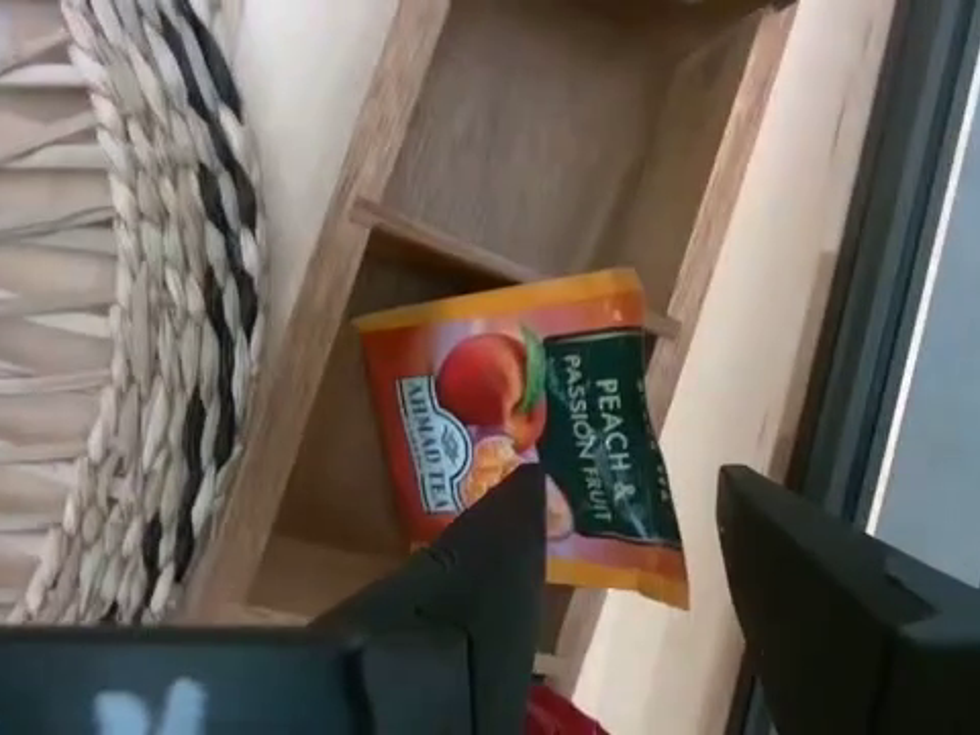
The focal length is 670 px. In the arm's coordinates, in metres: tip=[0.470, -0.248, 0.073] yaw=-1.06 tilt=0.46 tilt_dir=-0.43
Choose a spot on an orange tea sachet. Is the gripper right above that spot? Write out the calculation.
Orange tea sachet: at (507, 368)
Where the gripper would land: (571, 448)
Offset right in the picture ≈ -0.010 m
Offset up in the picture ≈ 0.016 m
Picture right, in the arm's axes = (cos(yaw), sin(yaw)) = (cos(-1.06), sin(-1.06)) = (0.489, -0.872)
Picture up, in the arm's axes = (-sin(yaw), cos(yaw)) = (0.872, 0.489)
Move = offset right * picture right + offset up * picture up = -0.010 * (0.489, -0.872) + 0.016 * (0.872, 0.489) = (0.009, 0.017) m
Target = tip + move = (0.470, -0.248) + (0.009, 0.017) = (0.479, -0.231) m
Length of the move = sqrt(0.009^2 + 0.017^2) = 0.019 m
Lined up (within 0.02 m)? 0.019 < 0.02, so yes
